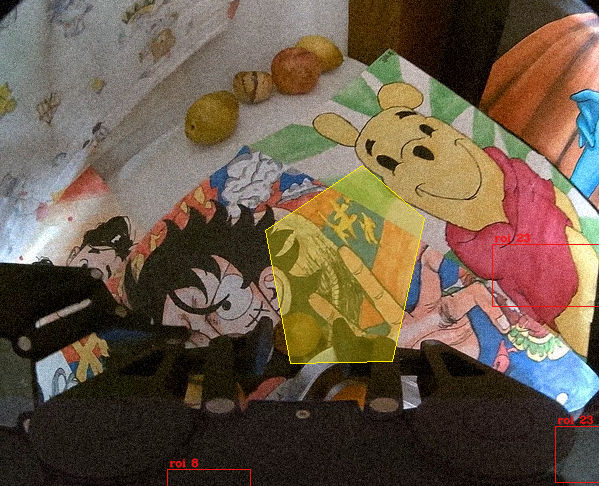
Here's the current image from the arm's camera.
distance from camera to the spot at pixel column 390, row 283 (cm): 18.2
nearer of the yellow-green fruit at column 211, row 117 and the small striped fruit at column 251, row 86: yellow-green fruit
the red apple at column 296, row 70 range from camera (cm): 27.4
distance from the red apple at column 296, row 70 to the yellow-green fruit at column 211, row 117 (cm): 12.0
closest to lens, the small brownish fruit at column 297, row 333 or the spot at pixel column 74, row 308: spot at pixel column 74, row 308
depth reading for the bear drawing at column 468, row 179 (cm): 23.6
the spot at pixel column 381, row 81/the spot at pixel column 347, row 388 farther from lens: spot at pixel column 381, row 81
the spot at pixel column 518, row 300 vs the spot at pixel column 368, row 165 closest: spot at pixel column 518, row 300
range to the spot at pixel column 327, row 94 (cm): 30.6
